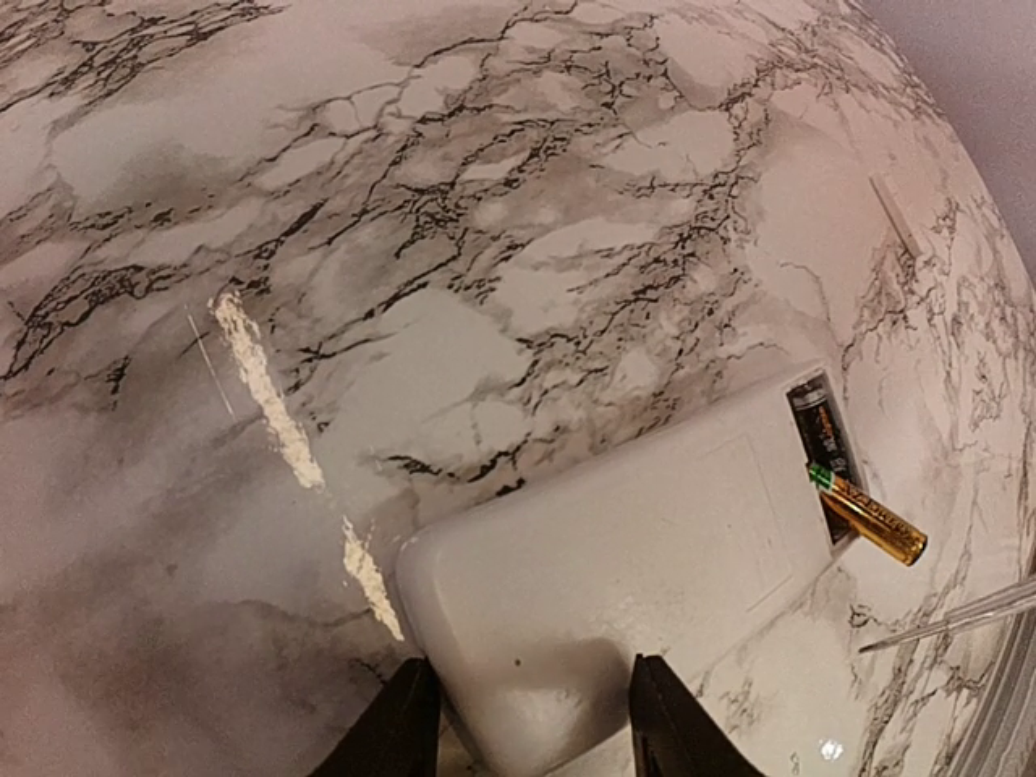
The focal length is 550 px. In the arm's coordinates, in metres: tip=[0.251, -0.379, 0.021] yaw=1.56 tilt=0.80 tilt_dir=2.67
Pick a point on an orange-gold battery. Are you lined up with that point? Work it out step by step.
Orange-gold battery: at (871, 518)
Where the gripper would land, going straight down: (533, 683)
Error right in the image ≈ 0.096 m
Error up in the image ≈ 0.028 m
Image right, in the arm's axes = (cos(yaw), sin(yaw)) = (cos(1.56), sin(1.56)) = (0.011, 1.000)
Image up, in the arm's axes = (-sin(yaw), cos(yaw)) = (-1.000, 0.011)
Move = error right × image right + error up × image up = 0.096 × (0.011, 1.000) + 0.028 × (-1.000, 0.011) = (-0.027, 0.096) m
New position = tip + move = (0.251, -0.379) + (-0.027, 0.096) = (0.224, -0.283) m
Length of the move = √((-0.027)² + 0.096²) = 0.100 m
Lined up (within 0.02 m)? 0.100 ≥ 0.02, so no
